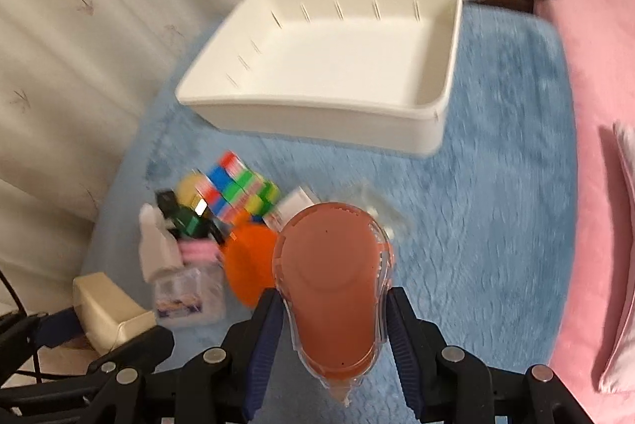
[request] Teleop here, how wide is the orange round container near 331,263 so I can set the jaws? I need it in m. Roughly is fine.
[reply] Around 0.04 metres across.
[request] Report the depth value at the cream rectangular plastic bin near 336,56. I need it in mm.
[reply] It's about 373 millimetres away.
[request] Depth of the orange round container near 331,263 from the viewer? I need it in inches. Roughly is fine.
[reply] Depth: 4 inches.
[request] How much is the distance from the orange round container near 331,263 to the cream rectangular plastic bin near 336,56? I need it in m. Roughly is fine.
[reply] I'd say 0.35 metres.
